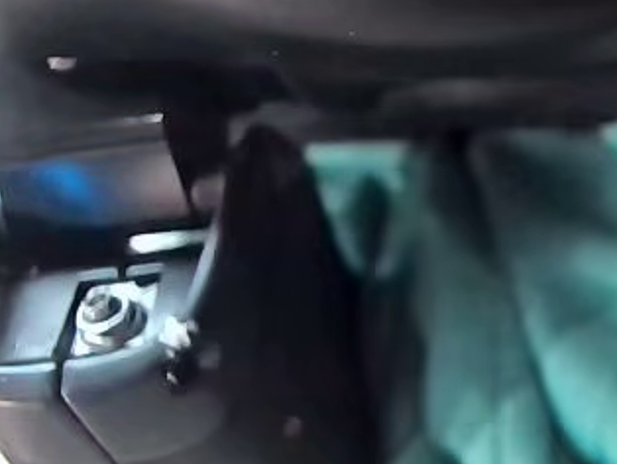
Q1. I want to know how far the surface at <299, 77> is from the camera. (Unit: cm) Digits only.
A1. 6.3

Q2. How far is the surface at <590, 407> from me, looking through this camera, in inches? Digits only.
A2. 2.3

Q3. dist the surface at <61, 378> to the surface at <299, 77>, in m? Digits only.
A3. 0.037

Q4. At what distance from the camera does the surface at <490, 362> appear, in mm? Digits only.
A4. 63

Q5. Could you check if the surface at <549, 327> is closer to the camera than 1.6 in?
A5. Nope.

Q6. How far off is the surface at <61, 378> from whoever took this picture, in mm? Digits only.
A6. 58

